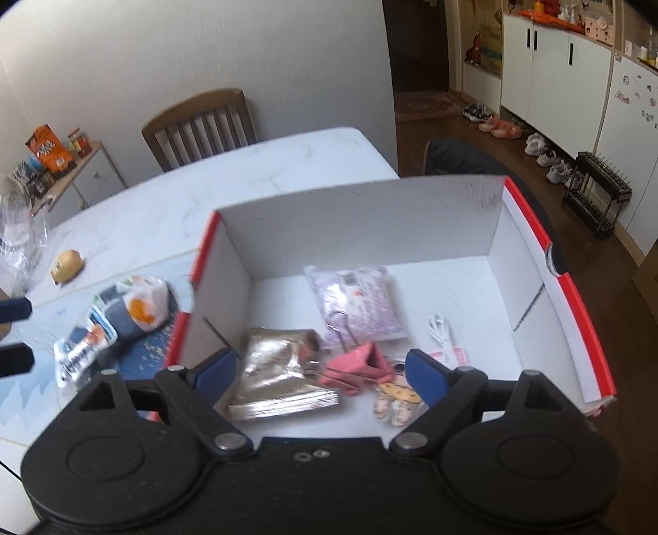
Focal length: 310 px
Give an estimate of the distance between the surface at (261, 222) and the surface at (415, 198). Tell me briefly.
Best guess: 14.5 cm.
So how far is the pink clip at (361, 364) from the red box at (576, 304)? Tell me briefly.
Roughly 15.8 cm in a straight line.
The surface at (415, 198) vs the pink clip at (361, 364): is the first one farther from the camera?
yes
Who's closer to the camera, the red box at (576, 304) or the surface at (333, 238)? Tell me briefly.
The red box at (576, 304) is the nearer one.
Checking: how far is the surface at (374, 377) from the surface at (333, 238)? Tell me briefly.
Approximately 14.3 cm.
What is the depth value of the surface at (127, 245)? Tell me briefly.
The surface at (127, 245) sits about 46.4 cm away.
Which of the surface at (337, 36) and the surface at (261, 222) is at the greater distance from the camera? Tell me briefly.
Looks like the surface at (337, 36).
